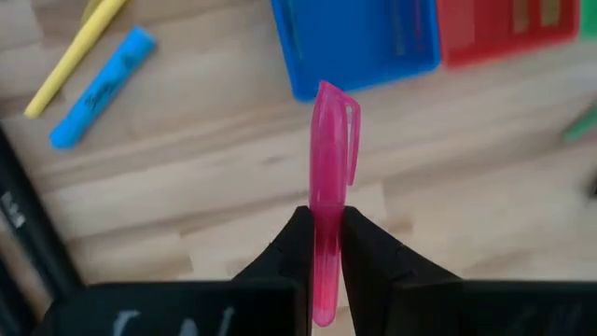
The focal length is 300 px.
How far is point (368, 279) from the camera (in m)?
0.071
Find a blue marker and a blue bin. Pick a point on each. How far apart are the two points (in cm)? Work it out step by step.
Blue marker: at (137, 46), depth ~ 23.4 cm
Blue bin: at (359, 43), depth ~ 26.9 cm
Gap in the image plane ~ 18.1 cm
Depth gap = 26.9 - 23.4 = 3.5 cm
Total distance = sqrt(gap in the image plane**2 + depth gap**2) = sqrt(18.1**2 + 3.5**2) = 18.4 cm
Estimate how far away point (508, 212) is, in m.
0.341
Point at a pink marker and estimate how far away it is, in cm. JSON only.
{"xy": [337, 110], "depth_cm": 9.5}
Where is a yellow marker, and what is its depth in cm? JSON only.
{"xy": [90, 33], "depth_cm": 23.3}
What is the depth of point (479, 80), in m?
0.297
